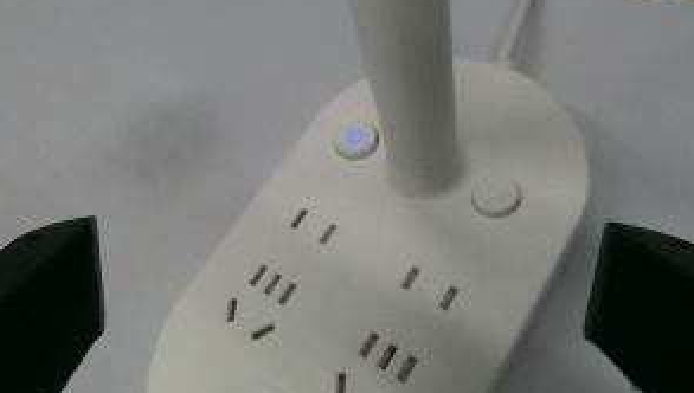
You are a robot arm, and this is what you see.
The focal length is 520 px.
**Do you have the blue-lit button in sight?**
Yes

